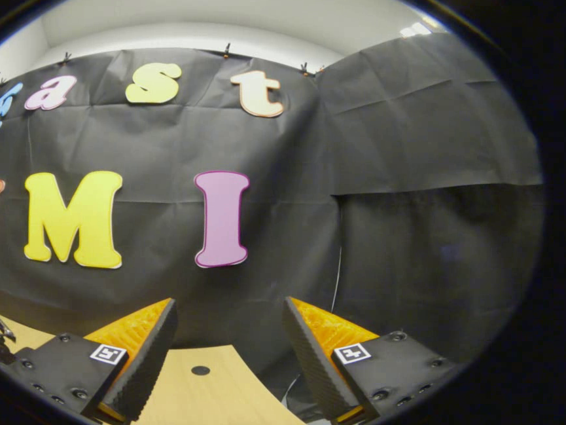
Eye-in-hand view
1. Range to point (152,253) (cm)? Return JSON.
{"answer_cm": 47.2}
2. I'm trying to tell which is farther from the camera, point (215,57) or point (192,315). Return JSON.
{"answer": "point (215,57)"}
3. Distance of point (250,308) from the lens (cm)? Return JSON.
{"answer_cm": 64.3}
4. How much is the distance from point (192,315) to point (342,216) (cm)? Return JSON.
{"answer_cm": 66.6}
5. Tell me the distance between the camera and point (342,216). Measure in cm. Return JSON.
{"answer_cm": 81.0}
6. What's the depth to point (355,158) (cm)? Return JSON.
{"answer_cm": 72.1}
7. Quick one: depth of point (227,63) (cm)? Return JSON.
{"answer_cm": 67.4}
8. distance from point (227,63) to point (215,57) (cm)? Return JSON.
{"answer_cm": 6.8}
